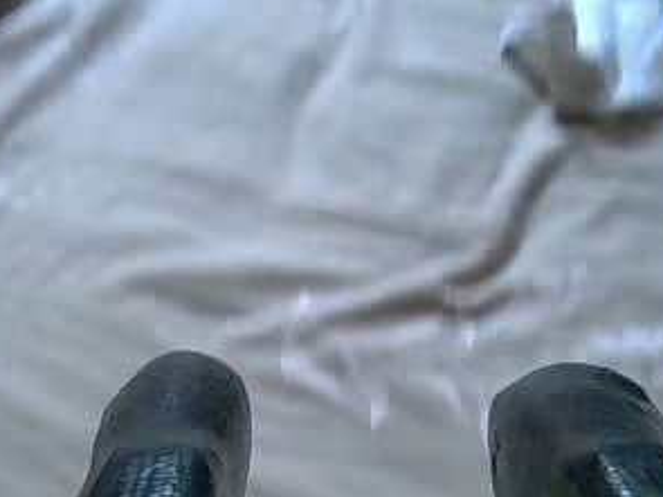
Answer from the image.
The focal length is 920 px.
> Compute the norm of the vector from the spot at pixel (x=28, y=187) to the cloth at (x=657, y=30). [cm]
approx 43.5cm
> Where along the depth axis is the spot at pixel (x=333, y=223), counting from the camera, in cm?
Roughly 54.7cm.
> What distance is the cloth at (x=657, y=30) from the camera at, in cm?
The camera is 64.8cm from the cloth at (x=657, y=30).
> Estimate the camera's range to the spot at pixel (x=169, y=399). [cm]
Looks like 8.5cm.
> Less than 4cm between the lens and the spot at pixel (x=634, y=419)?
no
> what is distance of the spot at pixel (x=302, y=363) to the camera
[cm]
Somewhere near 47.3cm.
